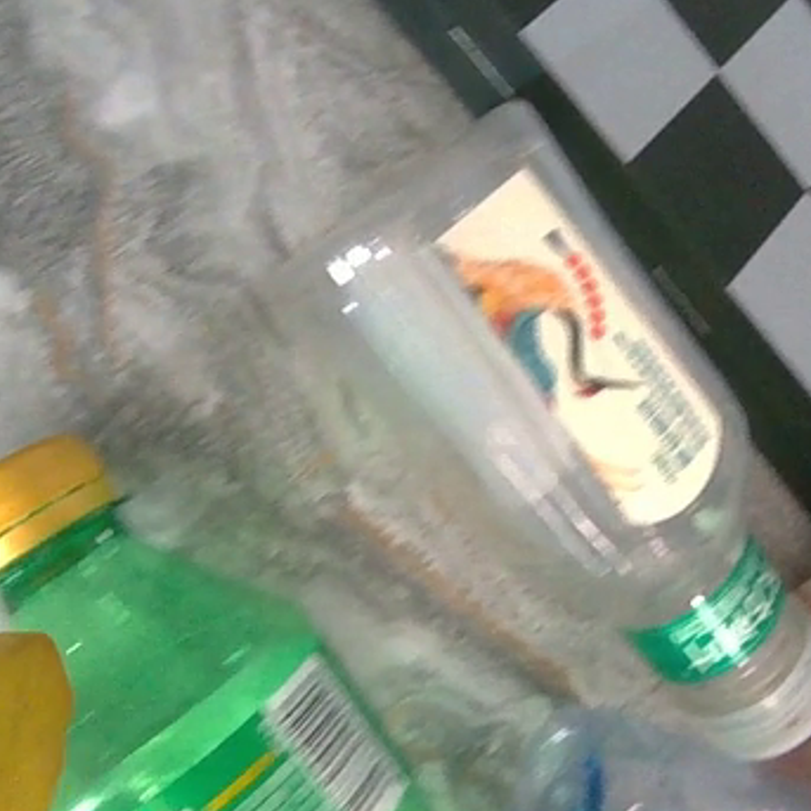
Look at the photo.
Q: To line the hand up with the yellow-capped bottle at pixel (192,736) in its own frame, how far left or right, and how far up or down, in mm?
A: Left: 54 millimetres, then down: 54 millimetres
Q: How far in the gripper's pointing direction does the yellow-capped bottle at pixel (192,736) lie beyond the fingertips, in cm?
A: 3.9 centimetres
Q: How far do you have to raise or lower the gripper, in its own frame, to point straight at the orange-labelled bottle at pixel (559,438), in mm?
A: Down: 26 millimetres
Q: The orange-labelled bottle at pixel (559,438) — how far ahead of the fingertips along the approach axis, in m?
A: 0.088 metres
